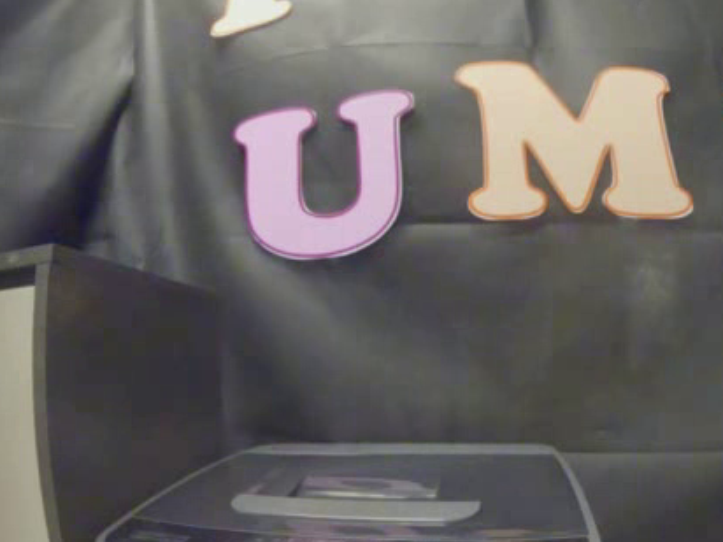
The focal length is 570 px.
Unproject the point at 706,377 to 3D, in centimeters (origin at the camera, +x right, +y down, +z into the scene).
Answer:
(51.2, 16.1, 73.3)

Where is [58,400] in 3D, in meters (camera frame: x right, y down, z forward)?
(-0.245, 0.104, 0.405)

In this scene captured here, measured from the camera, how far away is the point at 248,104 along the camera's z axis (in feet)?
3.326

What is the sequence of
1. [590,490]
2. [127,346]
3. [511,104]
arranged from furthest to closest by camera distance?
1. [511,104]
2. [590,490]
3. [127,346]

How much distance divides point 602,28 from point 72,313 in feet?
3.146

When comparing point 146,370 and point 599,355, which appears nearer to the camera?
point 146,370

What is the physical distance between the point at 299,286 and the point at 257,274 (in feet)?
0.261

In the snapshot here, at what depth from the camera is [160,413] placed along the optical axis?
1.822ft

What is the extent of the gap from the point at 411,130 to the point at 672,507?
2.603 feet

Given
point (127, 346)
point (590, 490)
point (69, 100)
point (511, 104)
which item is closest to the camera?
point (127, 346)

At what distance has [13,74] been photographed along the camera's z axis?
891 mm

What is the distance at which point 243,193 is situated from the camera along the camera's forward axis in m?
0.981

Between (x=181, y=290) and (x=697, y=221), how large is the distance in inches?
29.01

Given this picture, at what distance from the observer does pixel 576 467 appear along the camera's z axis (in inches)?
29.55

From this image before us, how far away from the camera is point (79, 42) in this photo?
3.404ft

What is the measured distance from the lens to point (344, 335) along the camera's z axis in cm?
88.3

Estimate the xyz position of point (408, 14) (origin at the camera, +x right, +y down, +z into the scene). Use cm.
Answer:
(6.9, -55.9, 98.1)

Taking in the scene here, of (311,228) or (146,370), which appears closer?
(146,370)

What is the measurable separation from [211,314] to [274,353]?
0.779 feet

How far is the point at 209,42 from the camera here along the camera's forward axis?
3.587 feet

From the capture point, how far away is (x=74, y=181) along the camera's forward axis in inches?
39.03

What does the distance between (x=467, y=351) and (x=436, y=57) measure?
58.1cm

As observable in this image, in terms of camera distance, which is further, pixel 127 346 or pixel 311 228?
pixel 311 228
